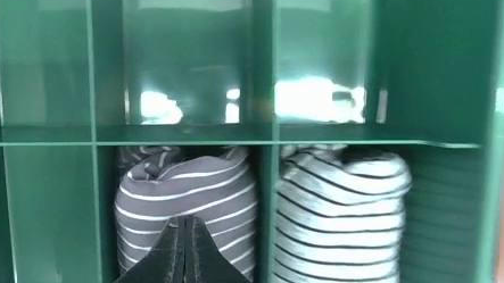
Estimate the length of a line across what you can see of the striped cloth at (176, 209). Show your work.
Actual size ~ 5.1 cm
Edge pixels: (115, 206), (256, 213)
Size in pixels = sqrt((256 - 115)**2 + (213 - 206)**2) = 141 px
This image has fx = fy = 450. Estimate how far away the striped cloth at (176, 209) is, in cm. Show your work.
Depth = focal length * actual size / size in pixels = 450 * 5.1 / 141 = 16.3 cm
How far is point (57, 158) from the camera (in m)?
0.211
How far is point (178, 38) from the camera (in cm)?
20.0
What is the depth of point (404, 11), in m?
0.176
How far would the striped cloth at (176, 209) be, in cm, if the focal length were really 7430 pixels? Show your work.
Depth = focal length * actual size / size in pixels = 7430 * 5.1 / 141 = 268.7 cm
